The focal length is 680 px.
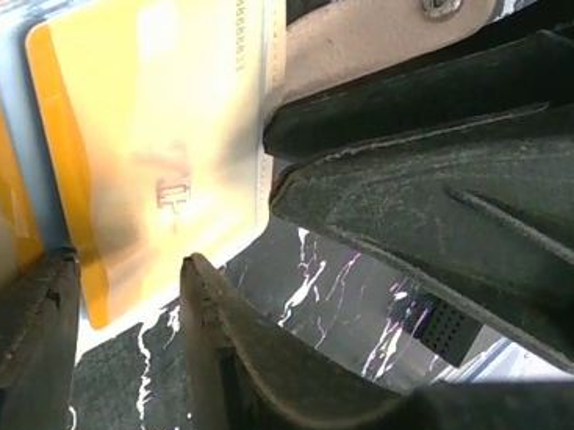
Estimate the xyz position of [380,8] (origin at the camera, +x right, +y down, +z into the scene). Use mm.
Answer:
(23, -52, 177)

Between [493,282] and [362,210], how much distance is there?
3.8 cm

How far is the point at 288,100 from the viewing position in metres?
0.172

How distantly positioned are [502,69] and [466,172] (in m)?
0.030

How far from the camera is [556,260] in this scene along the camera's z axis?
0.545 ft

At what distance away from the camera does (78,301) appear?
14.1 centimetres

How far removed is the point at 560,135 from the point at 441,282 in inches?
1.64

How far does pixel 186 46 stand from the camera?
0.137m

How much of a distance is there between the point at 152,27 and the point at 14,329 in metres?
0.066

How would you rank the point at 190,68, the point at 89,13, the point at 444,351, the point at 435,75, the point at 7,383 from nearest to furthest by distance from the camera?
the point at 7,383 → the point at 89,13 → the point at 190,68 → the point at 435,75 → the point at 444,351

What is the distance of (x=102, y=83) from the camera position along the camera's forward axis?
0.409ft

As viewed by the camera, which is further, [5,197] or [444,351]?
[444,351]

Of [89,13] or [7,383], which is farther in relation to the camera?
[89,13]

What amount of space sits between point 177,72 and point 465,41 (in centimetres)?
7.0

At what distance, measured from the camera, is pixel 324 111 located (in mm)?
166

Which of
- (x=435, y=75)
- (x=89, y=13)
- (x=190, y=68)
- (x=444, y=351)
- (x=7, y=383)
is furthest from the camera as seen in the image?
(x=444, y=351)

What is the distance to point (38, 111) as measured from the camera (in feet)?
0.384

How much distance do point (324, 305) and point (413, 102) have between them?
0.443 ft

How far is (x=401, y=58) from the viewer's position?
0.573ft

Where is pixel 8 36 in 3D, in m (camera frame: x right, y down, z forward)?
(-0.046, -0.030, 0.105)

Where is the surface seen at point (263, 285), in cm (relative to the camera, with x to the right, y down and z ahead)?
(-0.9, 2.4, 23.5)

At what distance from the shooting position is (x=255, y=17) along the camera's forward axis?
149 mm

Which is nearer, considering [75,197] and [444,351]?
[75,197]
